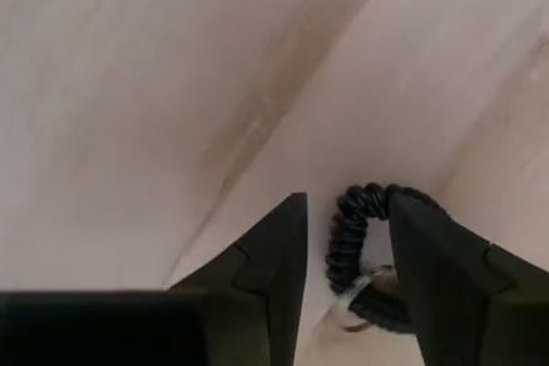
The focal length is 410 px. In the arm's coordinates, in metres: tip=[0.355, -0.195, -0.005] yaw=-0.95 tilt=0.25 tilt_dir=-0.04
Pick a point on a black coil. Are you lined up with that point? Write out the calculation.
Black coil: pixel (362, 203)
Spot straight below the gripper: (351, 214)
Error right in the image ≈ 0.002 m
Error up in the image ≈ 0.003 m
Image right, in the arm's axes = (cos(yaw), sin(yaw)) = (cos(-0.95), sin(-0.95)) = (0.582, -0.813)
Image up, in the arm's axes = (-sin(yaw), cos(yaw)) = (0.813, 0.582)
Move = error right × image right + error up × image up = 0.002 × (0.582, -0.813) + 0.003 × (0.813, 0.582) = (0.004, 0.000) m
New position = tip + move = (0.355, -0.195) + (0.004, 0.000) = (0.359, -0.195) m
Length of the move = √(0.004² + 0.000²) = 0.004 m
Lined up (within 0.02 m)? 0.004 < 0.02, so yes
